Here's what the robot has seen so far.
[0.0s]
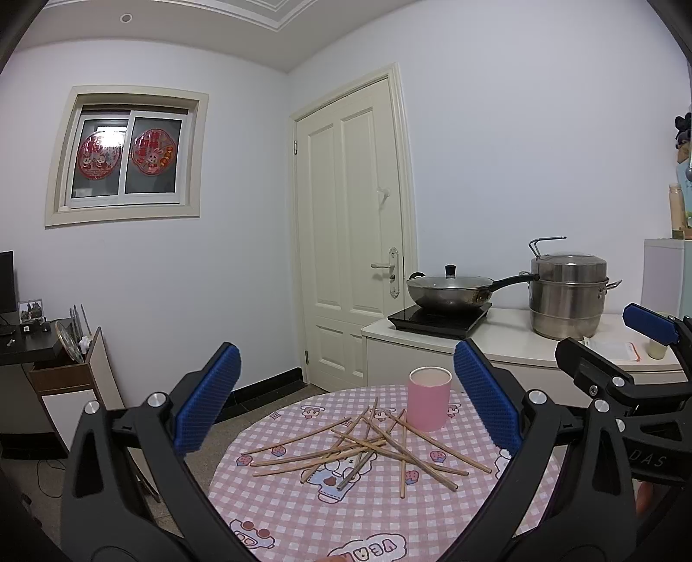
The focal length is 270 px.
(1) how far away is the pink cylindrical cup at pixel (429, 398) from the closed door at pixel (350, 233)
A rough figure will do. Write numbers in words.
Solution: one hundred twenty centimetres
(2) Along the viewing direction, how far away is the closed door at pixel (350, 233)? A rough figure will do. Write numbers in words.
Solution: one hundred fifty-three centimetres
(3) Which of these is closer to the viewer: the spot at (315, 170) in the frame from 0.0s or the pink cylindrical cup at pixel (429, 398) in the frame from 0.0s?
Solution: the pink cylindrical cup at pixel (429, 398) in the frame from 0.0s
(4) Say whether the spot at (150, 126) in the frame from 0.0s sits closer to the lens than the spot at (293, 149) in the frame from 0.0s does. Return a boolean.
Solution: true
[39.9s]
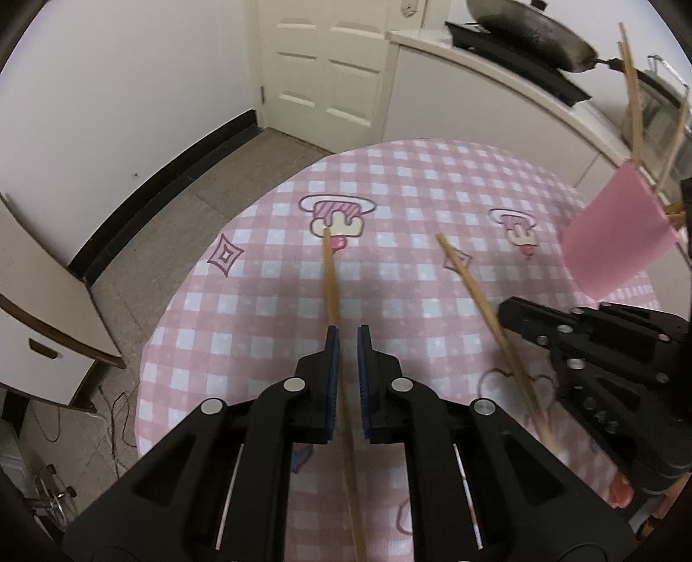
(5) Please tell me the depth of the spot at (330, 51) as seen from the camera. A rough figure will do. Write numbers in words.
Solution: eighty-four centimetres
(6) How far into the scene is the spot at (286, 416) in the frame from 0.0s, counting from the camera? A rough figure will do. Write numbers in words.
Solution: forty-nine centimetres
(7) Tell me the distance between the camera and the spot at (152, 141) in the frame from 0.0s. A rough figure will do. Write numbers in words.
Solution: one hundred twenty-one centimetres
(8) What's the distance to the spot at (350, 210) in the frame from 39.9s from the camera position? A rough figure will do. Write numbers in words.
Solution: nineteen centimetres
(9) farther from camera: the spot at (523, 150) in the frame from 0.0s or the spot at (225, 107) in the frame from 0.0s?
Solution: the spot at (225, 107) in the frame from 0.0s
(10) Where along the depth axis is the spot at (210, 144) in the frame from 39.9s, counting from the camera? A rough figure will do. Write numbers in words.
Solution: one hundred twenty-three centimetres
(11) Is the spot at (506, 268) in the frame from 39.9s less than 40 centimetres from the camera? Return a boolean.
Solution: true
